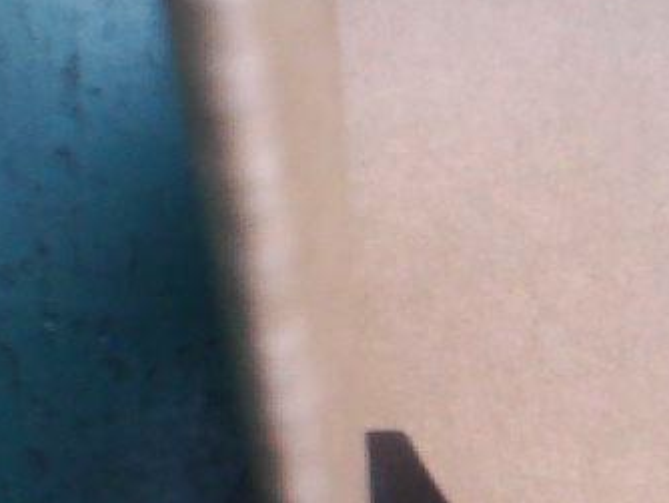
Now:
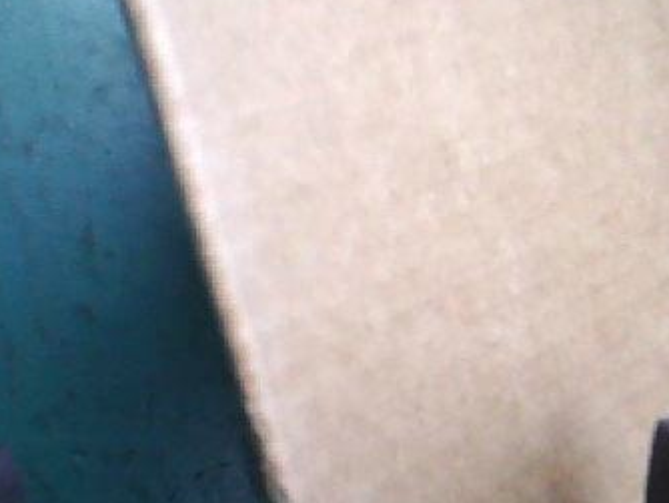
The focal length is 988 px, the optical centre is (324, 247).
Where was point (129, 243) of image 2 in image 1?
[119, 80]
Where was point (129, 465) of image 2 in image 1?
[103, 334]
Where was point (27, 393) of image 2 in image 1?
out of view
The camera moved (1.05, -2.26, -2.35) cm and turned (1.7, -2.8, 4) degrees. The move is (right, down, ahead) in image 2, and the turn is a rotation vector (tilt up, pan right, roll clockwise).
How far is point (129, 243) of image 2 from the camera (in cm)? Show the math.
Same point in image 1: (119, 80)
Lens distortion: small
Without the rotation = (119, 80) rotated by (-1.7, 2.8, -4) degrees = (160, 124)
Parallax in y = 124 − 243 = -119 px
Pixels from centre = 124 − 247 = -123 px
Depth = (focal length × move down − pixels from centre × move ahead) / parallax = (988 × (-2.26) − (-123) × (-2.35)) / (-119) = (-2232.88 − 289.05) / (-119) = -2521.93 / (-119) = 21.2 cm
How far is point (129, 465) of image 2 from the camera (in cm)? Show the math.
Same point in image 1: (103, 334)
Lens distortion: small
Without the rotation = (103, 334) rotated by (-1.7, 2.8, -4) degrees = (160, 376)
Parallax in y = 376 − 465 = -89 px
Pixels from centre = 376 − 247 = 129 px
Depth = (focal length × move down − pixels from centre × move ahead) / parallax = (988 × (-2.26) − 129 × (-2.35)) / (-89) = (-2232.88 − (-303.15)) / (-89) = -1929.73 / (-89) = 21.7 cm
